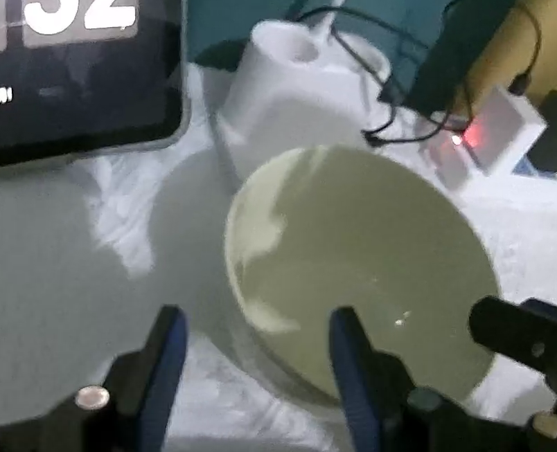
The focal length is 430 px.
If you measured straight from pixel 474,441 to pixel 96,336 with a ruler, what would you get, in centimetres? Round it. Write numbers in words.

fifteen centimetres

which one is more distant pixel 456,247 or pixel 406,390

pixel 456,247

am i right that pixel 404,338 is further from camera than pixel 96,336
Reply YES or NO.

YES

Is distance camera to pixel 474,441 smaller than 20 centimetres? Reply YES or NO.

YES

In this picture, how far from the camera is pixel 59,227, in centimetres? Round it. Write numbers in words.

nineteen centimetres

